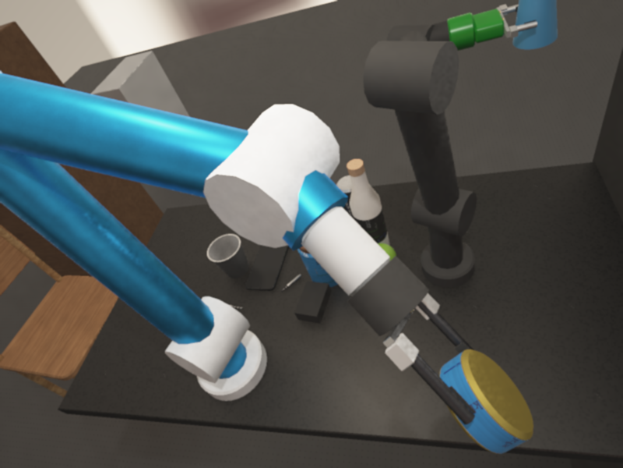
farther from camera (the can at pixel x=489, y=402 vs the cup at pixel x=226, y=249) = cup
depth at the bottle at pixel x=366, y=203 (centimetres) = 76.7
the spot at pixel x=46, y=220 vs the spot at pixel x=26, y=335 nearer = spot at pixel x=46, y=220
the spot at pixel x=37, y=167 depth from viewpoint (centimetres) = 47.0
